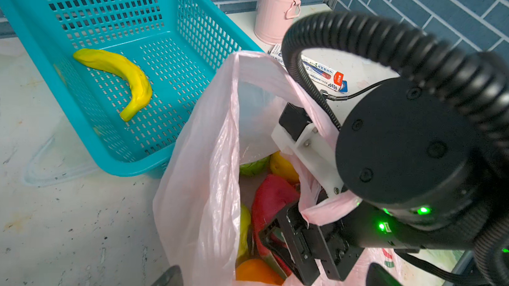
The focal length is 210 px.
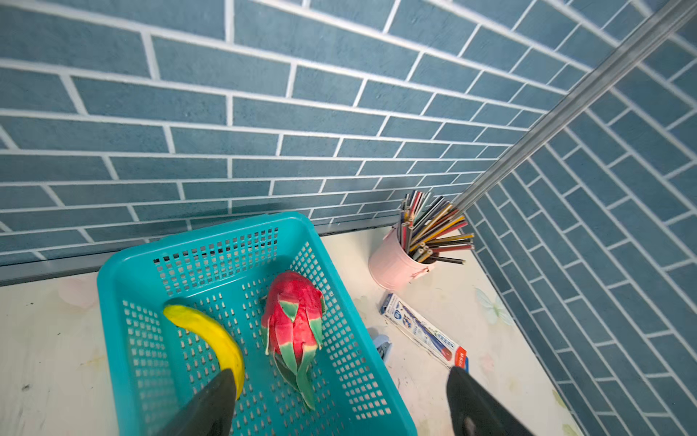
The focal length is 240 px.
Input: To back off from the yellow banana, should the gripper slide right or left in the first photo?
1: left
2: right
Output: 2
